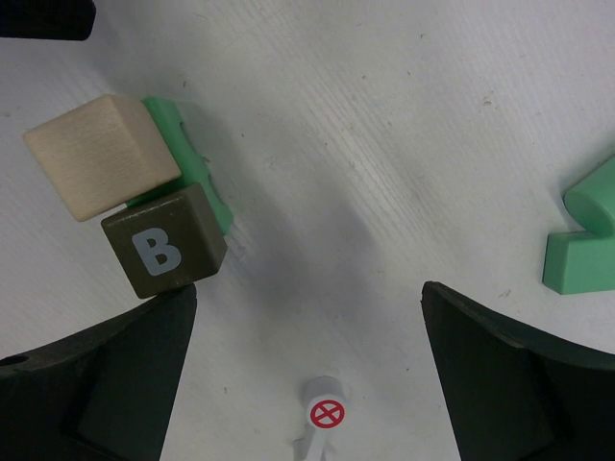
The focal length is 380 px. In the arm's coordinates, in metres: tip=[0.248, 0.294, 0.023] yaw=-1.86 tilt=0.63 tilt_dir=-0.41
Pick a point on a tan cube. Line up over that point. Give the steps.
Tan cube: pixel (102, 154)
Going straight down, the gripper lands at: (305, 253)
Offset right in the image ≈ -0.064 m
Offset up in the image ≈ 0.051 m
Image right, in the arm's axes = (cos(yaw), sin(yaw)) = (cos(-1.86), sin(-1.86)) = (-0.285, -0.958)
Image up, in the arm's axes = (-sin(yaw), cos(yaw)) = (0.958, -0.285)
Move = offset right * image right + offset up * image up = -0.064 * (-0.285, -0.958) + 0.051 * (0.958, -0.285) = (0.067, 0.047) m
New position = tip + move = (0.248, 0.294) + (0.067, 0.047) = (0.315, 0.341) m
Length of the move = sqrt(0.067^2 + 0.047^2) = 0.082 m
Already lined up (within 0.02 m)? 0.082 >= 0.02, so no
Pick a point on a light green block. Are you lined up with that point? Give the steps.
Light green block: pixel (197, 178)
Going straight down, the gripper lands at: (305, 253)
Offset right in the image ≈ -0.043 m
Offset up in the image ≈ 0.040 m
Image right, in the arm's axes = (cos(yaw), sin(yaw)) = (cos(-1.86), sin(-1.86)) = (-0.285, -0.958)
Image up, in the arm's axes = (-sin(yaw), cos(yaw)) = (0.958, -0.285)
Move = offset right * image right + offset up * image up = -0.043 * (-0.285, -0.958) + 0.040 * (0.958, -0.285) = (0.051, 0.030) m
New position = tip + move = (0.248, 0.294) + (0.051, 0.030) = (0.299, 0.324) m
Length of the move = sqrt(0.051^2 + 0.030^2) = 0.059 m
Lined up (within 0.02 m)? 0.059 >= 0.02, so no
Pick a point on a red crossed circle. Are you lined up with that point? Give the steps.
Red crossed circle: pixel (327, 415)
Going straight down, the gripper lands at: (305, 253)
Offset right in the image ≈ 0.010 m
Offset up in the image ≈ -0.084 m
Image right, in the arm's axes = (cos(yaw), sin(yaw)) = (cos(-1.86), sin(-1.86)) = (-0.285, -0.958)
Image up, in the arm's axes = (-sin(yaw), cos(yaw)) = (0.958, -0.285)
Move = offset right * image right + offset up * image up = 0.010 * (-0.285, -0.958) + (-0.084) * (0.958, -0.285) = (-0.083, 0.014) m
New position = tip + move = (0.248, 0.294) + (-0.083, 0.014) = (0.165, 0.308) m
Length of the move = sqrt((-0.083)^2 + 0.014^2) = 0.084 m
Lined up (within 0.02 m)? 0.084 >= 0.02, so no
